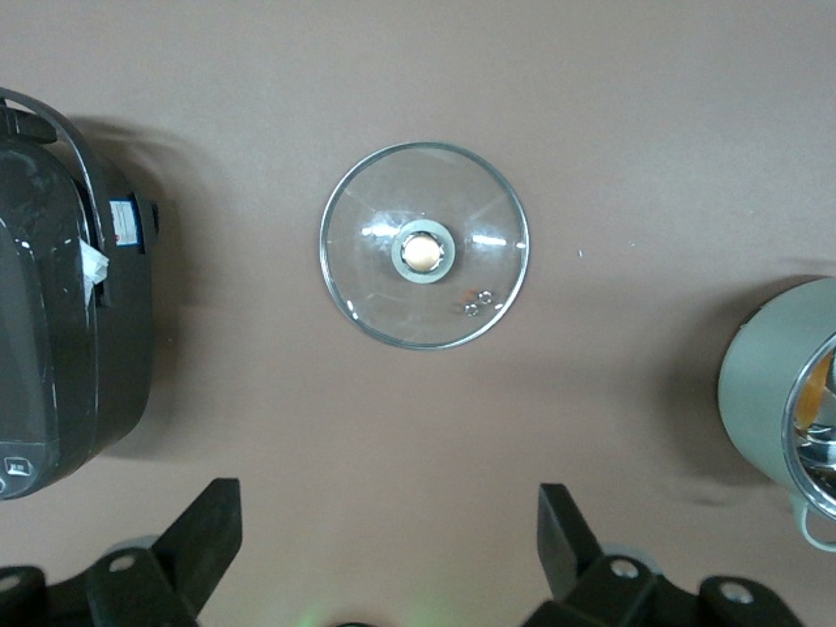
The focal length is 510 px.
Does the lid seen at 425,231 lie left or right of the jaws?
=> Right
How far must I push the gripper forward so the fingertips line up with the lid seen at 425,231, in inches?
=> 15.2 in
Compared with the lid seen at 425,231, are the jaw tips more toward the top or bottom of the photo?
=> Bottom
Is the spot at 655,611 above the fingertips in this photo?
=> No
